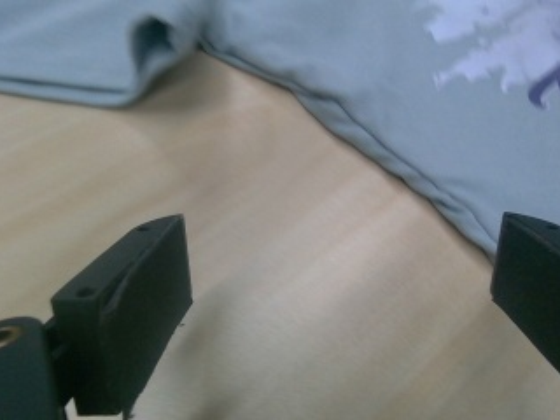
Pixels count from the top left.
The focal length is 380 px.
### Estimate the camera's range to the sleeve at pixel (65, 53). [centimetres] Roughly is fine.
18

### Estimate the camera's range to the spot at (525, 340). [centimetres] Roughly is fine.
11

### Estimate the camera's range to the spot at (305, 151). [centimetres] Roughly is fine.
15

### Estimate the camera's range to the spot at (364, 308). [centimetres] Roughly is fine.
11

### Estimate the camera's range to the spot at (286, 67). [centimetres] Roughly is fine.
16

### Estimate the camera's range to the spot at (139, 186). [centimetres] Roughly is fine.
14

